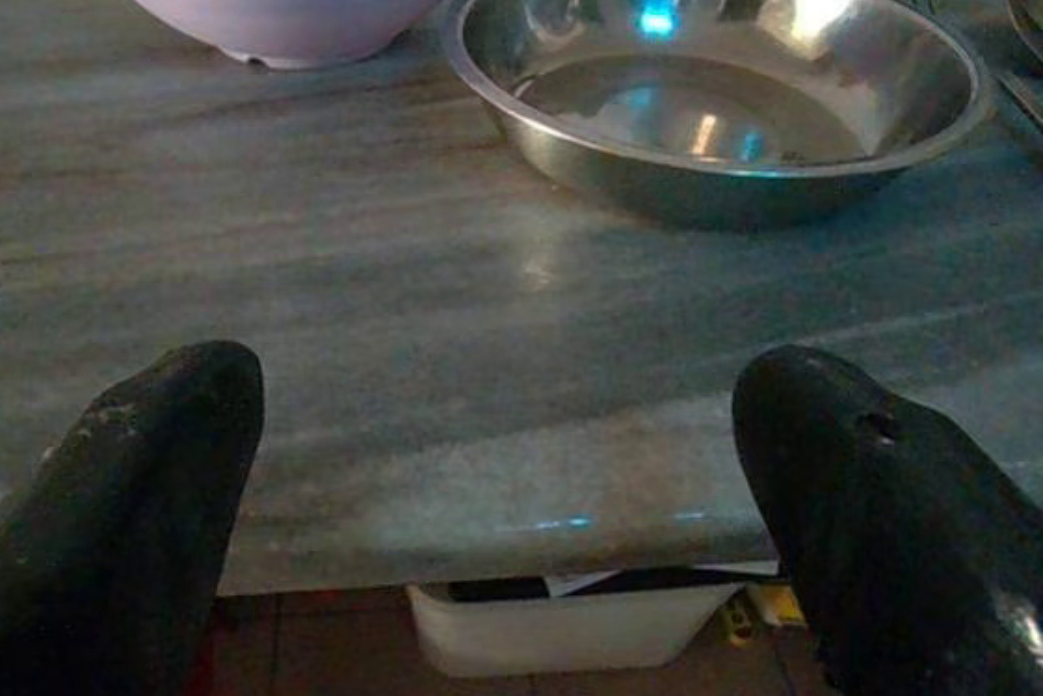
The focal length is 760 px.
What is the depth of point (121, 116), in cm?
22.1
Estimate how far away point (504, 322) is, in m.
0.160
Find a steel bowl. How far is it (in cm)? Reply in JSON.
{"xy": [698, 92], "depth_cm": 23.2}
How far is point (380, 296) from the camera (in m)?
0.166
